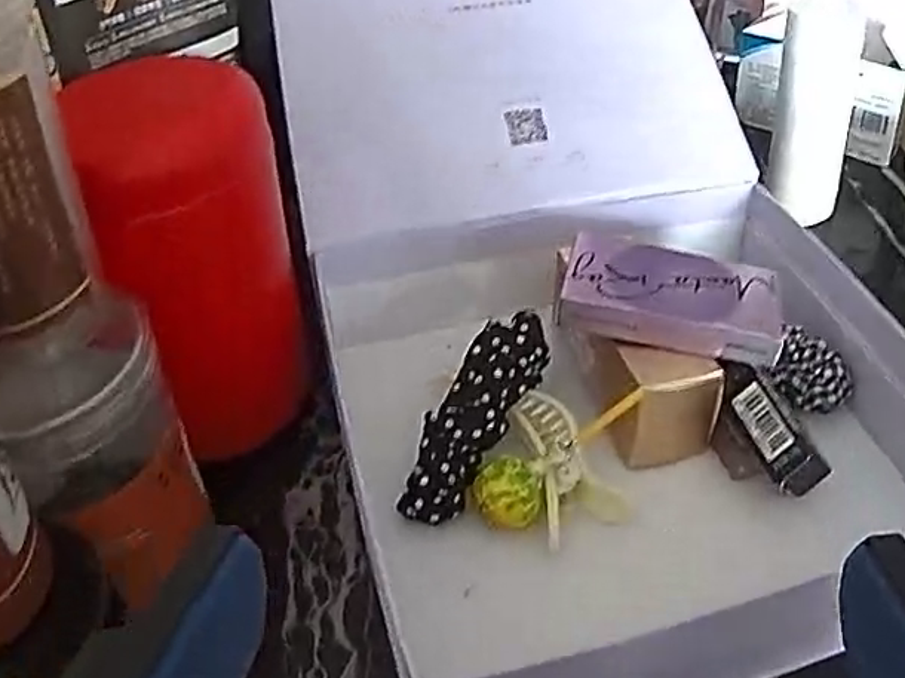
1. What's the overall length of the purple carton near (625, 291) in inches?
3.5 inches
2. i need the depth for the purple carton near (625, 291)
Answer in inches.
14.0 inches
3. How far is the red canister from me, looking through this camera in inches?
11.6 inches
